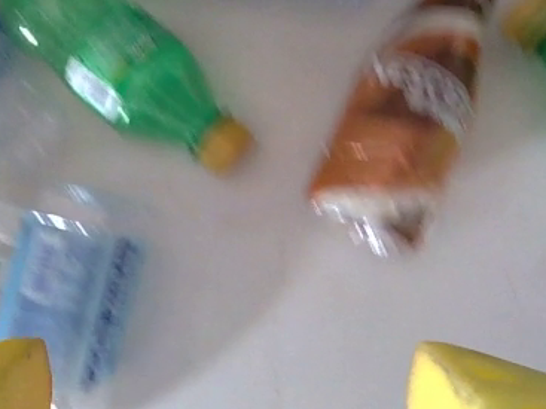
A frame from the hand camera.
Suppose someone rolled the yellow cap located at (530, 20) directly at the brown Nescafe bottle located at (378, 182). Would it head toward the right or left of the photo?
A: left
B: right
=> A
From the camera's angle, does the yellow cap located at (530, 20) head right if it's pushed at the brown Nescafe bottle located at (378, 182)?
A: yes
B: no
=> B
